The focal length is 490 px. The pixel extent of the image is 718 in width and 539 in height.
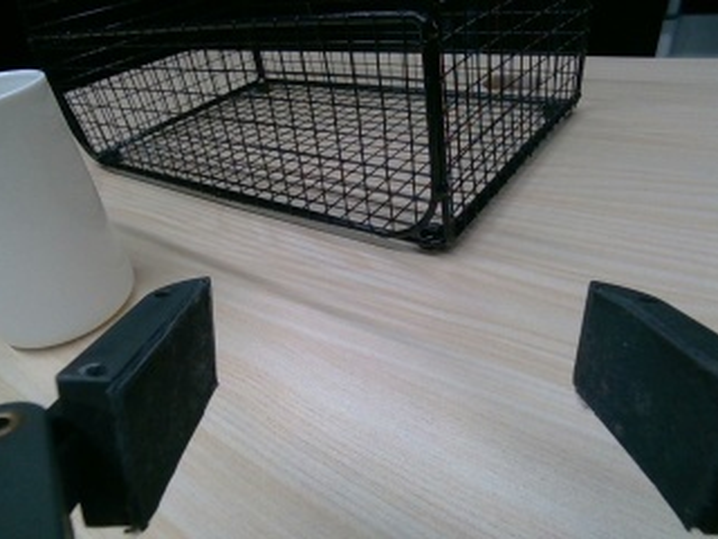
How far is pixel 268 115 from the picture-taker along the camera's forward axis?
425 mm

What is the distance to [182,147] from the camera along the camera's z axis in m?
0.39

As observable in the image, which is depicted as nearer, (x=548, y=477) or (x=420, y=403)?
(x=548, y=477)

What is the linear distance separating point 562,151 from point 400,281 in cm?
15.6

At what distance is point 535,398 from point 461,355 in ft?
0.10

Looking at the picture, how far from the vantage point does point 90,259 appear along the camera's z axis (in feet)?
0.67

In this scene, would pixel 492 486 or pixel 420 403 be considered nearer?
pixel 492 486

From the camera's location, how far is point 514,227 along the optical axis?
0.24 metres

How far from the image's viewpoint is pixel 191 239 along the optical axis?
27.4 centimetres

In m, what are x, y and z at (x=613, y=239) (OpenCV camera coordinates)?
(0.116, -0.014, 0.224)

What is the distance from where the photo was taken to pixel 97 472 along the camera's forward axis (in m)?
0.06

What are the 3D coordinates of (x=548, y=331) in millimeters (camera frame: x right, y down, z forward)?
(71, 23, 184)

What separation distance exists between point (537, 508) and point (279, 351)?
0.10 metres

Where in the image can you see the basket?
(501, 115)

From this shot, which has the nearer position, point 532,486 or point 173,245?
point 532,486

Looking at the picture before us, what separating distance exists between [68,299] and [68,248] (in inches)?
0.90

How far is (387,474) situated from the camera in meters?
0.15

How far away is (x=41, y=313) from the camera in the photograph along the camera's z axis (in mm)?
199
